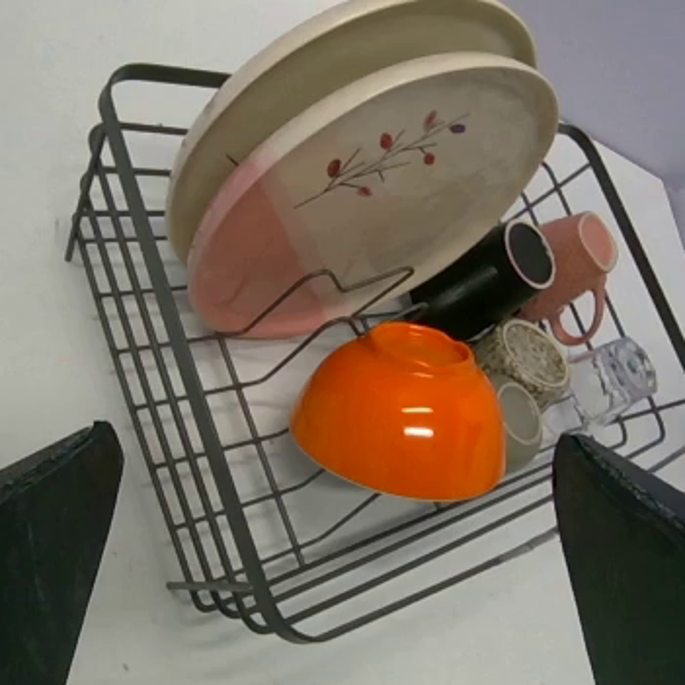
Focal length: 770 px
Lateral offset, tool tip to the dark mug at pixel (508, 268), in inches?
3.6 in to the right

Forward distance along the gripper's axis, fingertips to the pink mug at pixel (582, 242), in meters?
~0.314 m

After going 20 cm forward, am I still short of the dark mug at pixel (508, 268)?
yes

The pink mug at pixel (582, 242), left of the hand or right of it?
right

